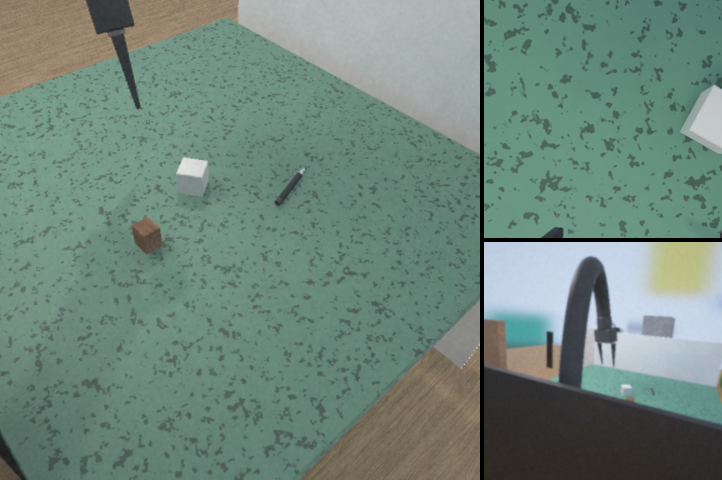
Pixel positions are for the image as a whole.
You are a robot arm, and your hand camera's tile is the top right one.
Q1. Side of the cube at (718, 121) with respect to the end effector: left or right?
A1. right

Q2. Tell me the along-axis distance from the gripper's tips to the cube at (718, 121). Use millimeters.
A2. 109 millimeters

